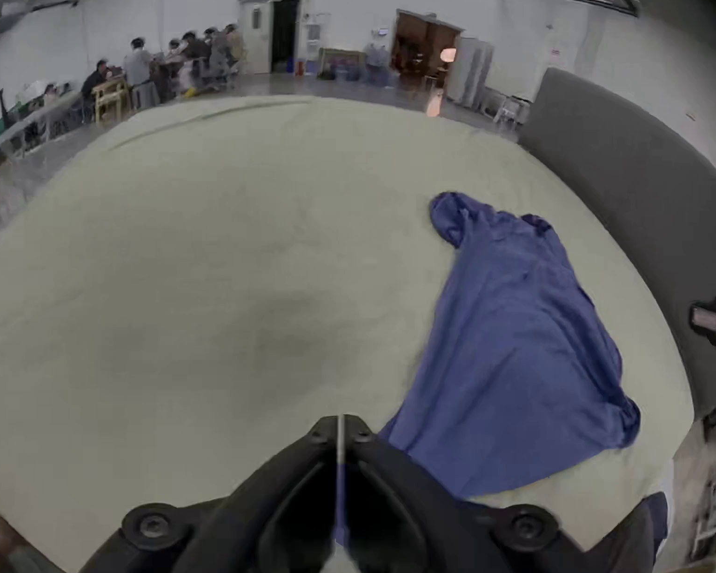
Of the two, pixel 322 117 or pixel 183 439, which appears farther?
pixel 322 117

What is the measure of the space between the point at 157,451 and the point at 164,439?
0.014 m

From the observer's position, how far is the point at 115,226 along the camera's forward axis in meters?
0.309

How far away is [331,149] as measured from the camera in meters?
0.569

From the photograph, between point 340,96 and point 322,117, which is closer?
point 322,117

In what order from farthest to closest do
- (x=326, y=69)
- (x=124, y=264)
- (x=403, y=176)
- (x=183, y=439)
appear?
(x=326, y=69) > (x=403, y=176) > (x=124, y=264) > (x=183, y=439)

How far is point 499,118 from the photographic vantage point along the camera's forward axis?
465.3 cm

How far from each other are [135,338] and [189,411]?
0.110 metres

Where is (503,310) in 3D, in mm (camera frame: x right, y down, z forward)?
(194, 30, 320)

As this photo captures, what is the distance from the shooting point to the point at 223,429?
7.23 inches

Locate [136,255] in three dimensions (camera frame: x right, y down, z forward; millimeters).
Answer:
(-307, -49, 281)

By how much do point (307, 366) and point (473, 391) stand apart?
174mm

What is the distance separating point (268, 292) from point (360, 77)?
636.8 cm

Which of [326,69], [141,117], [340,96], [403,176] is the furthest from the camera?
[326,69]

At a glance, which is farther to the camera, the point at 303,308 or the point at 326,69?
the point at 326,69

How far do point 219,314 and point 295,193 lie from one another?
0.252 meters

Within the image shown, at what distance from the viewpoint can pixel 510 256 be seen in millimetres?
388

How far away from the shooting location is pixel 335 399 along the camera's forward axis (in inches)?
8.78

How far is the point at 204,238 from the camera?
0.321 metres

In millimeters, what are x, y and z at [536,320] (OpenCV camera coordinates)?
(248, 42, 313)

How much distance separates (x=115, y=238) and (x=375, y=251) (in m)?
0.407

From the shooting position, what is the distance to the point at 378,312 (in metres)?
0.295

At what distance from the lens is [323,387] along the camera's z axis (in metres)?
0.228
